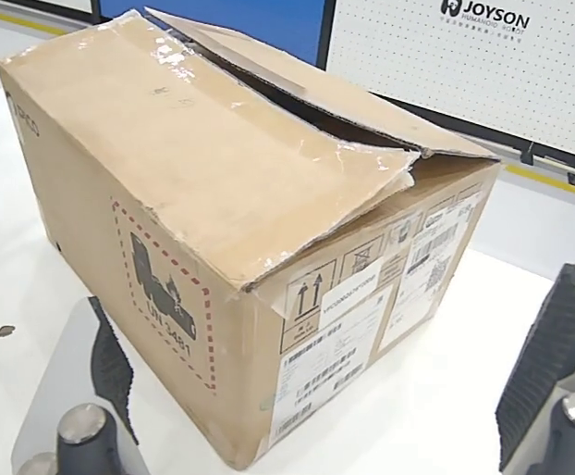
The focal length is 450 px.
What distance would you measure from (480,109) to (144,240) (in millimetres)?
2349

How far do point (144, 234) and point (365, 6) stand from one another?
7.636 ft

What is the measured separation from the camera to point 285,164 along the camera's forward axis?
252 mm

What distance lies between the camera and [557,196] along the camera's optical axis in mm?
1936

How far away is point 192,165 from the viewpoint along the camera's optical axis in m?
0.248

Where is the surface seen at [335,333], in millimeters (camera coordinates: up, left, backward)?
(-63, -27, -277)

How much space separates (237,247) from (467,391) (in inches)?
9.88

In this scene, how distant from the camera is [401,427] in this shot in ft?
1.056

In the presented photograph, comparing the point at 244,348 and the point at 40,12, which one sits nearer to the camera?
the point at 244,348

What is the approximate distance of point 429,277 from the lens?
33.9cm

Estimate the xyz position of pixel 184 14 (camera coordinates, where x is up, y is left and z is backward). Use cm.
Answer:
(124.2, 60.2, -263.8)

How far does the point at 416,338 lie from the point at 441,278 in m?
0.063

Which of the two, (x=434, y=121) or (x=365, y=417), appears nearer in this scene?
(x=365, y=417)

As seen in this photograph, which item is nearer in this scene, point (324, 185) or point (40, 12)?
point (324, 185)

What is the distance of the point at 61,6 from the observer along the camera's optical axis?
293.2 centimetres

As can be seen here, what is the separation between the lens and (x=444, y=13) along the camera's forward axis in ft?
6.857

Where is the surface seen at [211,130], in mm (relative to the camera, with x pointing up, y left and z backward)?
(60, 46, -271)

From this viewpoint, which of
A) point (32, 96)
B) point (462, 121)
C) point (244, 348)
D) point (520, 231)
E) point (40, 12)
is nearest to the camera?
point (244, 348)

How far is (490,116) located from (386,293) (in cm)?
226.1

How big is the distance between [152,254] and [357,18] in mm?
2349

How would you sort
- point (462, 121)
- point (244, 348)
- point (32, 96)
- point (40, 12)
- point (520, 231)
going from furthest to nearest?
point (40, 12) → point (462, 121) → point (520, 231) → point (32, 96) → point (244, 348)

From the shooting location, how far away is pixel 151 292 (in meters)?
0.277

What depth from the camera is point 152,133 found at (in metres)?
0.265
